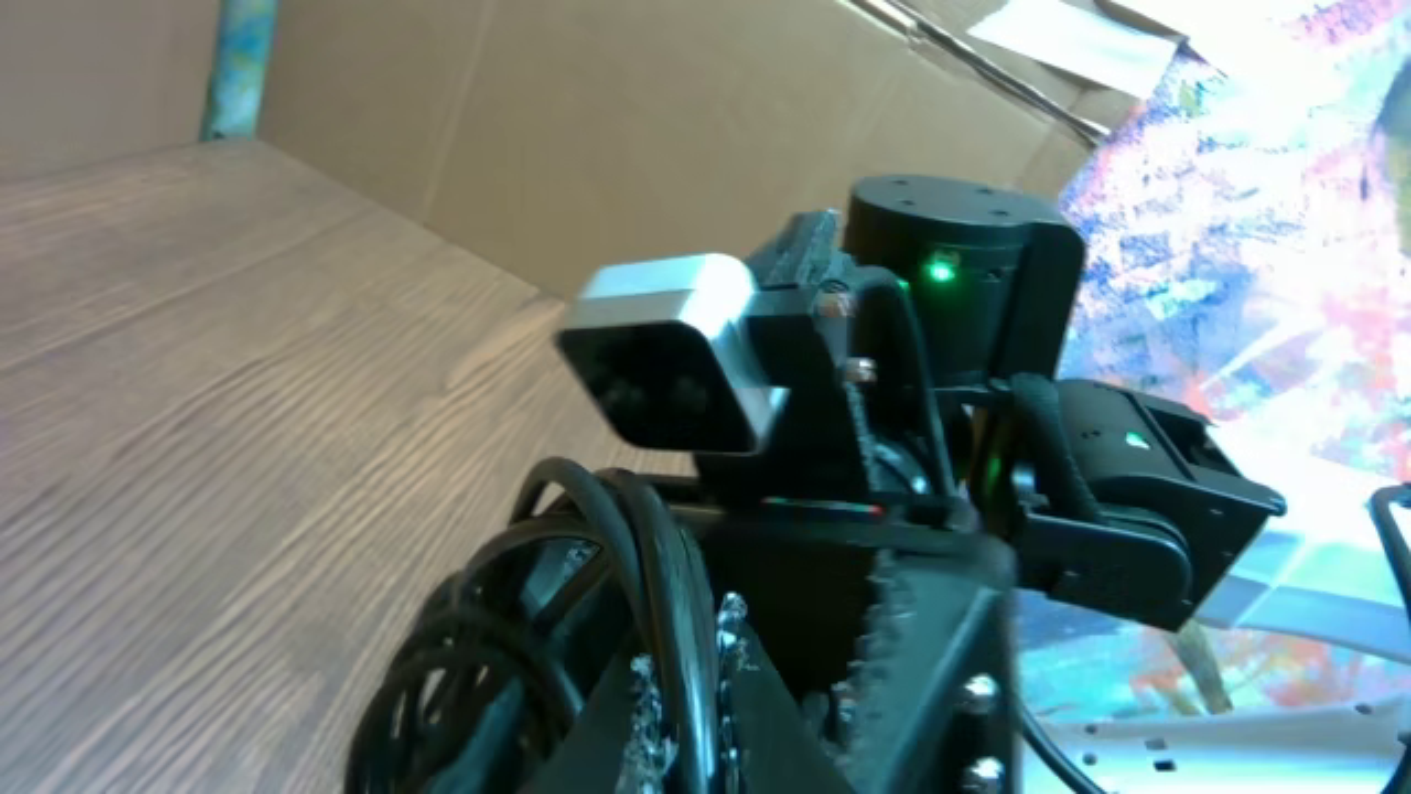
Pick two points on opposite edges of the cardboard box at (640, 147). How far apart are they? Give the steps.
Physical size ≈ 87.3 cm
Endpoints: (281, 147), (1088, 147)
Size in pixels = 1088 - 281 = 807 px
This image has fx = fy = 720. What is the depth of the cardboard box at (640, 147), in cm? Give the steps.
Distance = focal length · physical size / size in pixels = 720 · 87.3 / 807 = 77.9 cm
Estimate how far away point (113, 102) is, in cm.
63.6
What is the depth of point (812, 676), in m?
0.170
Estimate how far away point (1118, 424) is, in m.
0.234
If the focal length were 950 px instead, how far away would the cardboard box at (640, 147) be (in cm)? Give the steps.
Distance = focal length · physical size / size in pixels = 950 · 87.3 / 807 = 102.8 cm
